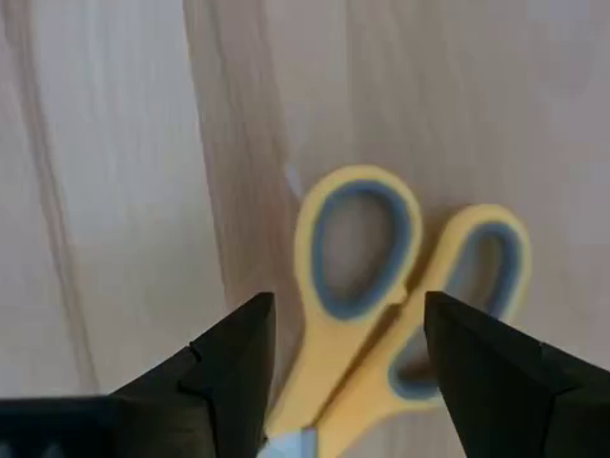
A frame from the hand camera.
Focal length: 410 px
Between pixel [375, 398] and the scissors seen at [388, 299], the distance is 3.5 cm.
Of pixel [559, 197] and pixel [258, 350], the one sitting further away is pixel [559, 197].
The Euclidean distance from pixel [318, 349] to pixel [34, 327] measures 8.7 cm.
